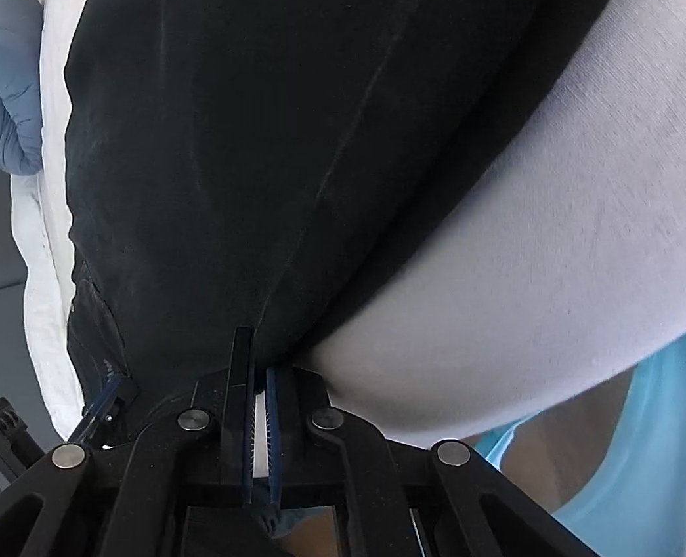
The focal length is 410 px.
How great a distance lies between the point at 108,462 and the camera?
6.9 cm

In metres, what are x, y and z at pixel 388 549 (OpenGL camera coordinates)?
(0.009, -0.042, -0.054)

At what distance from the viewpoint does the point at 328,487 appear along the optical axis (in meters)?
0.077

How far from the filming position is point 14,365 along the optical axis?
1283 millimetres

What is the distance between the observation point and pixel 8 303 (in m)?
1.350

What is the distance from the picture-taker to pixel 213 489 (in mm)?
73

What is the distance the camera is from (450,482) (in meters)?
0.074

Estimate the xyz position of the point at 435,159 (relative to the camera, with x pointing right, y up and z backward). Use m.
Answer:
(0.019, 0.023, -0.078)

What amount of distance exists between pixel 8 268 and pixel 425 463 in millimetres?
1985

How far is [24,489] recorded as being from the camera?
5.2cm

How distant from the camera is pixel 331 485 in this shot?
0.251ft

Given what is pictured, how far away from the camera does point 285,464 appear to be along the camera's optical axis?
0.080 meters

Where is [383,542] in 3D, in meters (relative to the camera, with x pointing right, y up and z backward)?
(0.008, -0.042, -0.056)
